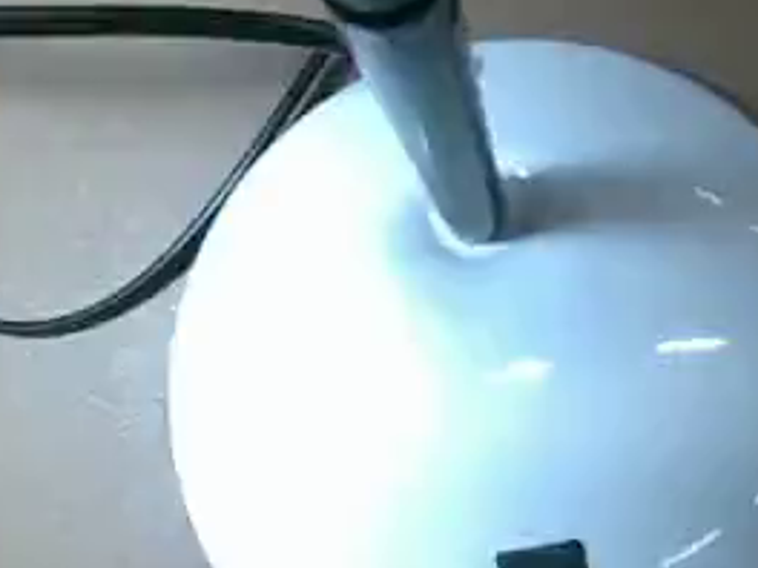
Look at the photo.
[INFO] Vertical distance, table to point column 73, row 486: 0.0 inches.
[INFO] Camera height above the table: 8.9 inches.
